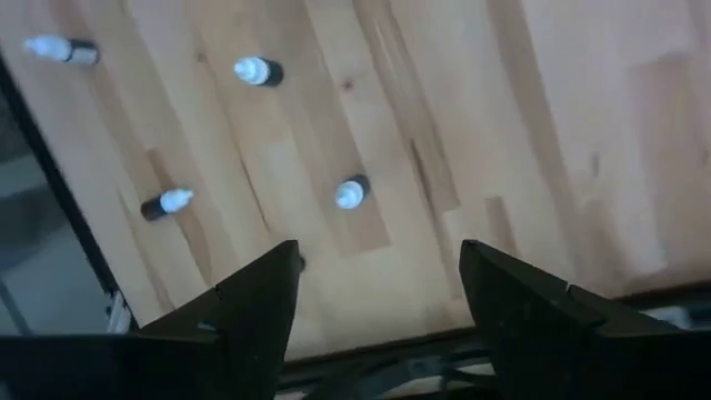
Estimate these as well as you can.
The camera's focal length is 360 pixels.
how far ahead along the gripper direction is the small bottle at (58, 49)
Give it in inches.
About 7.6 inches
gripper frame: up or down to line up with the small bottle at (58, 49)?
Up
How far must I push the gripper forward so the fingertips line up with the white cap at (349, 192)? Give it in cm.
About 12.9 centimetres
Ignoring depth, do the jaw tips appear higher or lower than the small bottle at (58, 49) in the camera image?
Lower
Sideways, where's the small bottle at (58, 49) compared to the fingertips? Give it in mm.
232 millimetres to the left
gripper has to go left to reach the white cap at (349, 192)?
Yes
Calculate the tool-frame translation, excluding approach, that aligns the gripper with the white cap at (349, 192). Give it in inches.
0.5 inches to the left, 1.0 inches down
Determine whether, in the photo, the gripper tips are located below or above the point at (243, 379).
Above
